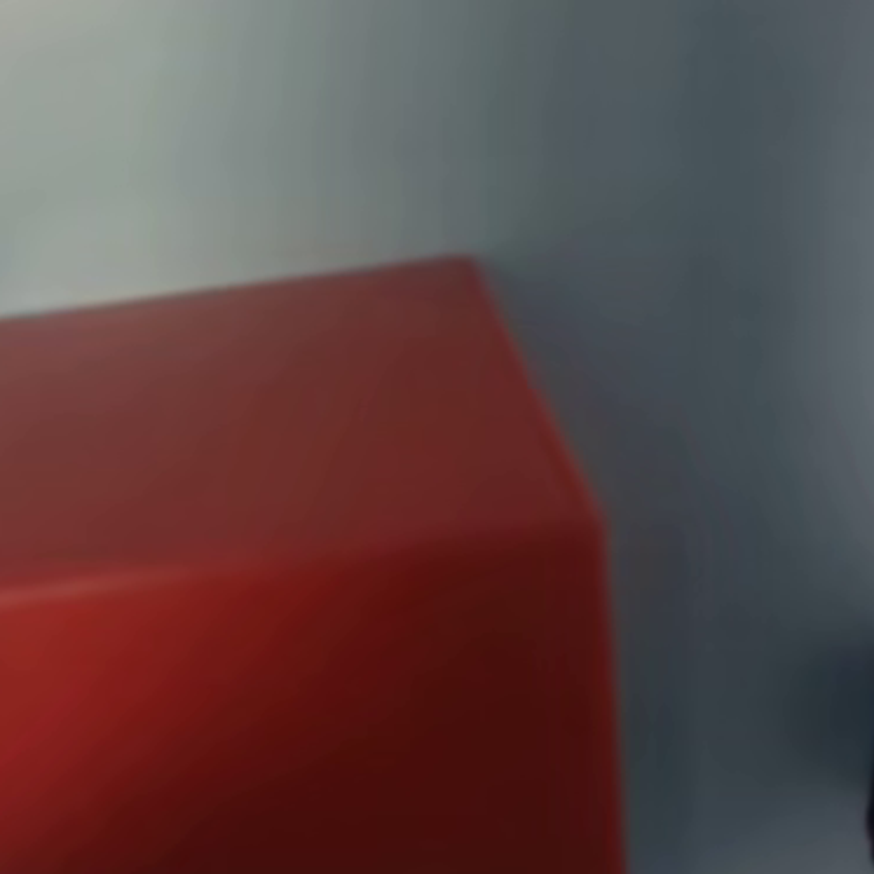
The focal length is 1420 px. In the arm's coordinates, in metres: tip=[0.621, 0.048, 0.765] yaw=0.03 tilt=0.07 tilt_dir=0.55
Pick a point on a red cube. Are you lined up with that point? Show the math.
Red cube: pixel (223, 608)
Going straight down, the gripper lands at: (238, 580)
Error right in the picture ≈ -0.005 m
Error up in the picture ≈ 0.025 m
Picture right, in the arm's axes = (cos(yaw), sin(yaw)) = (cos(0.03), sin(0.03)) = (1.000, 0.030)
Picture up, in the arm's axes = (-sin(yaw), cos(yaw)) = (-0.030, 1.000)
Move = error right * picture right + error up * picture up = -0.005 * (1.000, 0.030) + 0.025 * (-0.030, 1.000) = (-0.006, 0.025) m
Target = tip + move = (0.621, 0.048) + (-0.006, 0.025) = (0.615, 0.073) m
Length of the move = sqrt((-0.006)^2 + 0.025^2) = 0.026 m
Lined up (within 0.02 m)? 0.026 >= 0.02, so no
